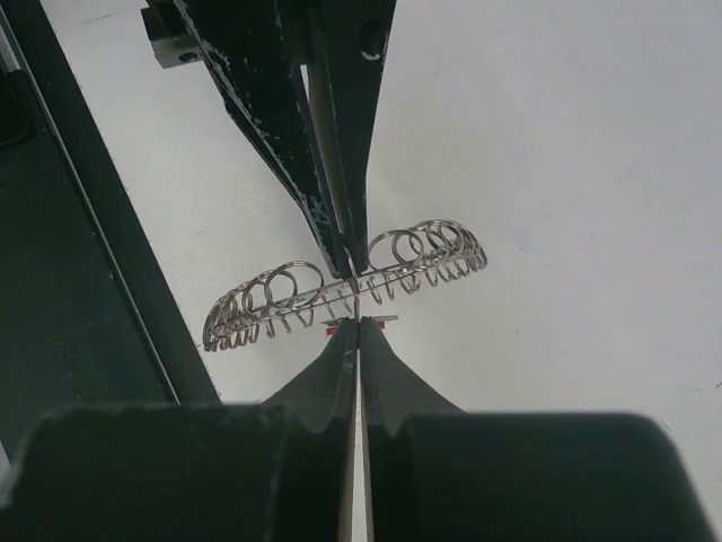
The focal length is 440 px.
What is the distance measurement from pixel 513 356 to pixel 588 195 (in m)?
0.17

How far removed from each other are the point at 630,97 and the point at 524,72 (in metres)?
0.11

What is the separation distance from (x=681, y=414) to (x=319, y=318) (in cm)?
34.6

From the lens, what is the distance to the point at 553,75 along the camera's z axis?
0.43m

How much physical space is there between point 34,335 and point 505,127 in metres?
0.46

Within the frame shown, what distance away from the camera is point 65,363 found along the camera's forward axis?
358 millimetres

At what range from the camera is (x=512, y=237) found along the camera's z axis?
0.41 m

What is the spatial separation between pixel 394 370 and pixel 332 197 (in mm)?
65

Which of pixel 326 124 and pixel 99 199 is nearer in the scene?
pixel 326 124

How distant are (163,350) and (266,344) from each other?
0.09m

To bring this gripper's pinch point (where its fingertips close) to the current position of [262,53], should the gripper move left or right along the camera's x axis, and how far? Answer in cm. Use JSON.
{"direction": "left", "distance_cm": 2.2}

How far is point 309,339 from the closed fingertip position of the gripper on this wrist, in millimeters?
239

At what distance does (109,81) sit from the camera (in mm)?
393

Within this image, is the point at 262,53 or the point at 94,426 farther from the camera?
the point at 262,53

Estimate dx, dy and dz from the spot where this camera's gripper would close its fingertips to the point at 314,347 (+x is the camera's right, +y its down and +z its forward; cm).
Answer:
(-4.0, 4.3, 23.2)

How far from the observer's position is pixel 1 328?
1.172ft

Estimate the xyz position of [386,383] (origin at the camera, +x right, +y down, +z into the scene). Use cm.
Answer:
(0.5, 2.2, 9.0)

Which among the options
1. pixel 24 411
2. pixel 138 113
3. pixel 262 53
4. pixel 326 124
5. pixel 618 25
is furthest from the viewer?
pixel 618 25

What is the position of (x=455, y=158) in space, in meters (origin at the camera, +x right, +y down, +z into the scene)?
(0.087, -0.111, 0.412)

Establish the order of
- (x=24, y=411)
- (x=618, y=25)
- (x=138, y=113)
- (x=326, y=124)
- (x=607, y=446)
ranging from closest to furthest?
(x=607, y=446)
(x=326, y=124)
(x=24, y=411)
(x=138, y=113)
(x=618, y=25)

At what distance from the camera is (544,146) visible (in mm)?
421

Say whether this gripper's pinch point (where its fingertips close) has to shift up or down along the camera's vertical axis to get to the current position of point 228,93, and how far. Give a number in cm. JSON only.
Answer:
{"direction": "up", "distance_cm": 6.6}

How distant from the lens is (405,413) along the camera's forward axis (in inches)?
2.89

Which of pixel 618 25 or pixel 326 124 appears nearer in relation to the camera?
pixel 326 124

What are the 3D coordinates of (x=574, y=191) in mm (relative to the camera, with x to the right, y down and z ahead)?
(203, -82, 419)

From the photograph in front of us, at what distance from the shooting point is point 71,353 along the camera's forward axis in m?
0.36

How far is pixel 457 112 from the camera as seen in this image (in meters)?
0.42
